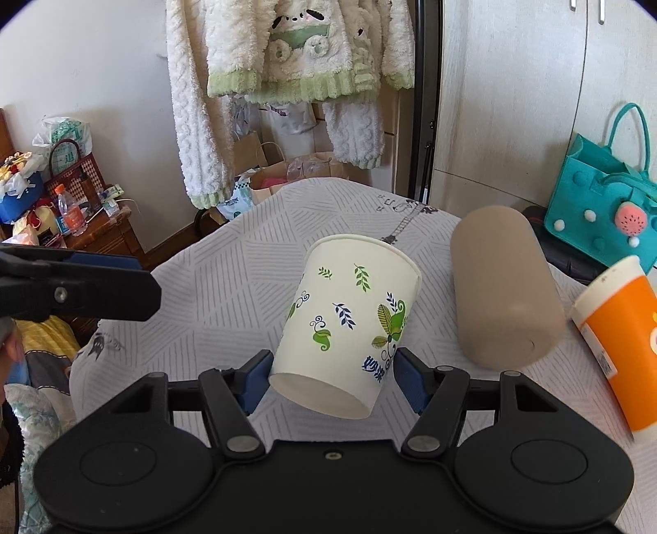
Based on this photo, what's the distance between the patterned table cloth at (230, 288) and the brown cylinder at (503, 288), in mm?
215 millimeters

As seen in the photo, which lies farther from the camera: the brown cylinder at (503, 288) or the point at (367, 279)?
the brown cylinder at (503, 288)

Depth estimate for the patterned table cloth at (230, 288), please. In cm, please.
26.0 centimeters

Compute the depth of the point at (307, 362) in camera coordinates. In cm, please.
11.7 centimeters

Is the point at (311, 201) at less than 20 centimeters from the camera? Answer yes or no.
no

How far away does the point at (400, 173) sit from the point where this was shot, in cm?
102.9 centimeters

